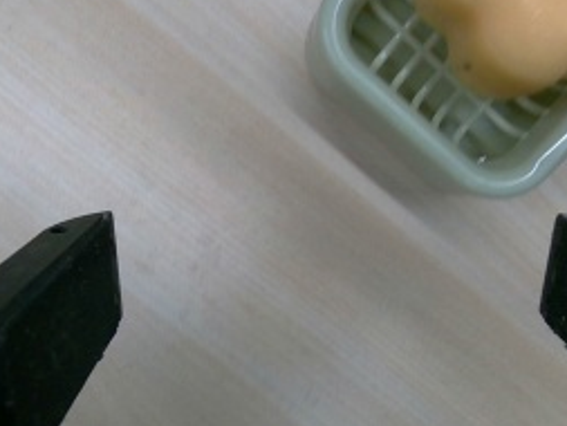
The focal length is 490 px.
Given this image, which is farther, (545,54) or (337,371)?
(337,371)

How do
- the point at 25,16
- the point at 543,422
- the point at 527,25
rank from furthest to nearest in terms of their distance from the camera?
the point at 543,422, the point at 25,16, the point at 527,25

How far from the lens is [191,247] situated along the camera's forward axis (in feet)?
0.589

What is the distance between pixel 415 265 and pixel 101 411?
0.132 meters

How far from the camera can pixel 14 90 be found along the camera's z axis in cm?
17.2

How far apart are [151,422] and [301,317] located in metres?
0.072

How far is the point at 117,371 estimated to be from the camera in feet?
0.610

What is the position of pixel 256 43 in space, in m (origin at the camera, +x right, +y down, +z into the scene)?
(-0.009, -0.060, 0.170)

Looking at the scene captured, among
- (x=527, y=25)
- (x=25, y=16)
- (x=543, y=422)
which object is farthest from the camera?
(x=543, y=422)

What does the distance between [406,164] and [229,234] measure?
6.9 cm

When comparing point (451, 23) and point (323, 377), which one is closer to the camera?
point (451, 23)

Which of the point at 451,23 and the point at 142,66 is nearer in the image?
the point at 451,23

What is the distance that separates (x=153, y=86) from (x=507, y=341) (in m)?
0.162

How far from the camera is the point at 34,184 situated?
0.176 m

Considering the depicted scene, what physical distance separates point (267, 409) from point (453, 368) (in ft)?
0.240

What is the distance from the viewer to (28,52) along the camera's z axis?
170 mm

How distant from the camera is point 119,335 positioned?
0.604 ft

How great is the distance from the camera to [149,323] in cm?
18.4

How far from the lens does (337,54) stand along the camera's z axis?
140mm

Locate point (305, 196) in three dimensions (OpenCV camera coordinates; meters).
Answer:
(0.008, -0.006, 0.177)

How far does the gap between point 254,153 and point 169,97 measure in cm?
3.6

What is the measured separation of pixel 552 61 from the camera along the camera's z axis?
0.398ft

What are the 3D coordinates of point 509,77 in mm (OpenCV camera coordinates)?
(59, -35, 125)
